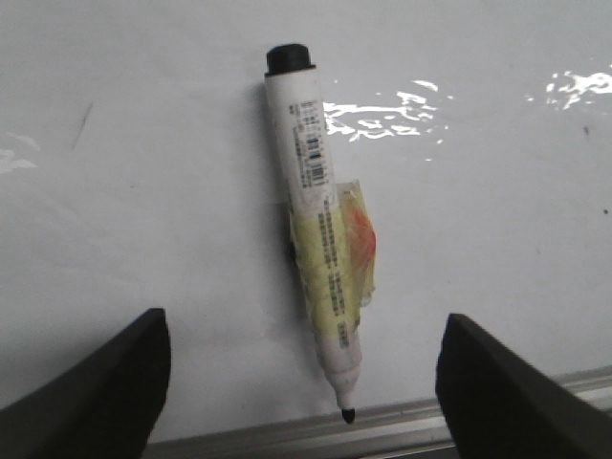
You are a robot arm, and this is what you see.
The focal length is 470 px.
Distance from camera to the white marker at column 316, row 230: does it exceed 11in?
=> No
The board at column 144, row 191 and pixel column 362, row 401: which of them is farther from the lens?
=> pixel column 362, row 401
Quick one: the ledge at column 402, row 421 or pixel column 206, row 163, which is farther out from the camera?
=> ledge at column 402, row 421
